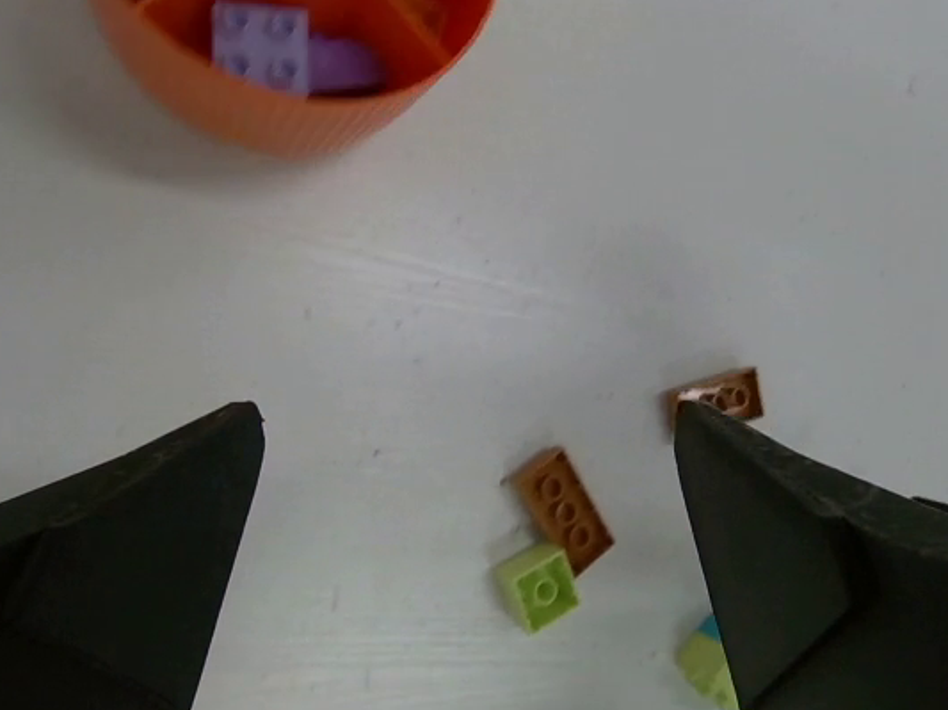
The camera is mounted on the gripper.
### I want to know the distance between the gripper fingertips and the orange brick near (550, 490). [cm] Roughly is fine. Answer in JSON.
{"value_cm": 23}

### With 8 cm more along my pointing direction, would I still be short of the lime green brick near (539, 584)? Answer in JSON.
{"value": false}

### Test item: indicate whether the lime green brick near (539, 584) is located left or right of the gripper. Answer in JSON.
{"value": "right"}

